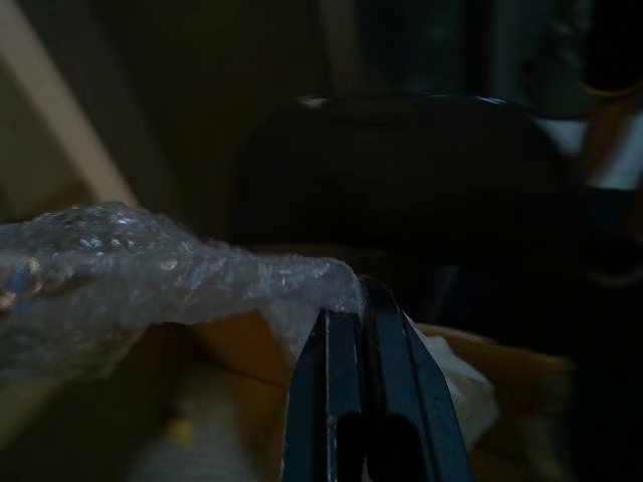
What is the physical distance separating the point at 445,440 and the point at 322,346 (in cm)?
2.8

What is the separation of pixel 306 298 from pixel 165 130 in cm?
91.5

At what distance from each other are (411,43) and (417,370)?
84.7cm

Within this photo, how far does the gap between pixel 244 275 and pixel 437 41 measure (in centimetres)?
89.7

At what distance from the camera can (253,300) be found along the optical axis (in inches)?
4.35

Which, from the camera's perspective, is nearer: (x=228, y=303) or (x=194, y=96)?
(x=228, y=303)

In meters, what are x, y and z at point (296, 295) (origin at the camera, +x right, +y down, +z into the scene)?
(-0.006, 0.016, 0.106)

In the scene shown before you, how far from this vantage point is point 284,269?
0.11 m

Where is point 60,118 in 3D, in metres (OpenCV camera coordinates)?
(-0.542, -0.239, 0.839)

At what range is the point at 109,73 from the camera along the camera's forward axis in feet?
2.76

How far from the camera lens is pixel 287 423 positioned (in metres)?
0.07

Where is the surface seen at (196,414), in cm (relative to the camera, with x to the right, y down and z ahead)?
(-15.7, 22.6, 50.6)

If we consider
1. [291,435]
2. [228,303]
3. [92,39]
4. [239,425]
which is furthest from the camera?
[92,39]

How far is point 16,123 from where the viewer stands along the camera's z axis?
814 millimetres

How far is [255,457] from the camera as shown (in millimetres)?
456

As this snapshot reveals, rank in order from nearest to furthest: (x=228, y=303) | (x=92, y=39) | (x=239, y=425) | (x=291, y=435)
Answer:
(x=291, y=435) < (x=228, y=303) < (x=239, y=425) < (x=92, y=39)

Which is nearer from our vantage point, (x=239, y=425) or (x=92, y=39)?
(x=239, y=425)

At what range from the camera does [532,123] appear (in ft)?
1.25

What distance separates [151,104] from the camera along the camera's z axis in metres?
0.89

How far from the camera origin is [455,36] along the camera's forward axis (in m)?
0.90

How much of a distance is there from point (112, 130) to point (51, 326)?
868mm

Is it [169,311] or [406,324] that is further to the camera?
[169,311]

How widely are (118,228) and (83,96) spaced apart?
2.837ft
